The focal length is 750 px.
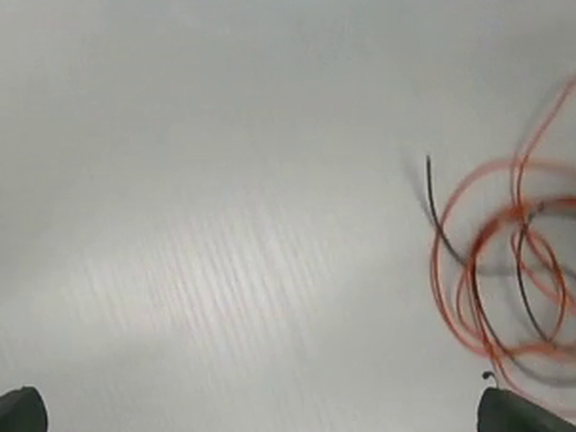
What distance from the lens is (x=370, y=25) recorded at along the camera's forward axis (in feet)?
1.290

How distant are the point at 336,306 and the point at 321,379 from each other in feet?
0.123

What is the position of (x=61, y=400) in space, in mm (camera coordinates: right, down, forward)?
(-101, 82, 320)

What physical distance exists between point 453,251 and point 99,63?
0.650ft

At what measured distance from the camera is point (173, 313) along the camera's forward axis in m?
0.341

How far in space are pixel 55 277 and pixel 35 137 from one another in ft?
0.204

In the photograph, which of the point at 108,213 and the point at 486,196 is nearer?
the point at 108,213

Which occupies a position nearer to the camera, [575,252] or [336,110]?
[336,110]

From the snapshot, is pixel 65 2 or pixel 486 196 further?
pixel 486 196

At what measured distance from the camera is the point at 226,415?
343 mm

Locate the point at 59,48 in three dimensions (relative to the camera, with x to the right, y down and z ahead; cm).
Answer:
(-10.2, -7.3, 33.9)

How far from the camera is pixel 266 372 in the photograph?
13.87 inches

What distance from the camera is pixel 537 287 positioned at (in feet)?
1.342

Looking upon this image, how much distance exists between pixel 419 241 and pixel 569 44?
0.147 m

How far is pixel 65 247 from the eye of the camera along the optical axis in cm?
32.9

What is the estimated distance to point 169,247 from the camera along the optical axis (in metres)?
0.344

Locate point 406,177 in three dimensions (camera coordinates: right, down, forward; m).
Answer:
(0.060, -0.019, 0.390)

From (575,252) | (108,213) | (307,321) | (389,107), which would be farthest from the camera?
(575,252)

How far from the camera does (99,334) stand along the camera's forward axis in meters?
0.329

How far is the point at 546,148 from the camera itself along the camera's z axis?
421mm

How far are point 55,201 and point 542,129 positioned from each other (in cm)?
25.9

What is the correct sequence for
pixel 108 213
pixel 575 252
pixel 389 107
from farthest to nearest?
pixel 575 252 → pixel 389 107 → pixel 108 213

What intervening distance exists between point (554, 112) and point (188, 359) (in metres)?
0.244
